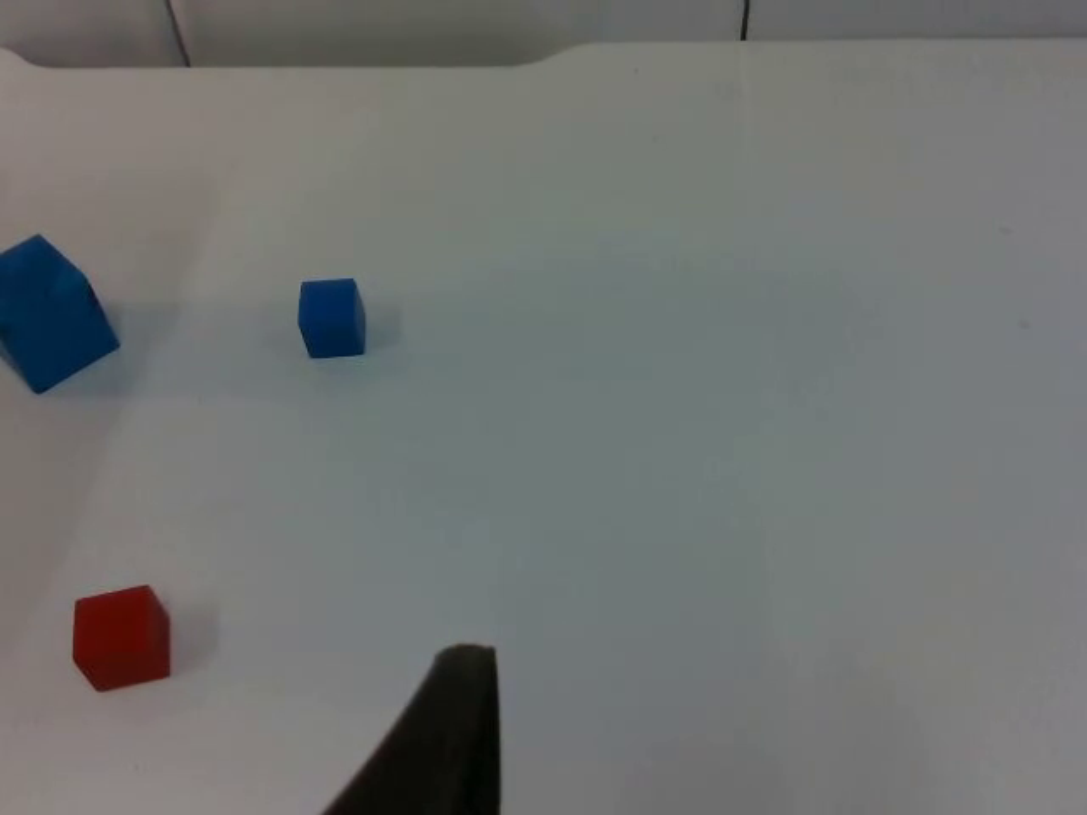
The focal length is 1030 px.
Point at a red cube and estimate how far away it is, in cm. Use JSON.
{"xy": [121, 635], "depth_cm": 41.2}
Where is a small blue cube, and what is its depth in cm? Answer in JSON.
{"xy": [330, 318], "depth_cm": 52.5}
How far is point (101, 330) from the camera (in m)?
0.542
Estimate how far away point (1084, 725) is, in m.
0.405
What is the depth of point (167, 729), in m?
0.418
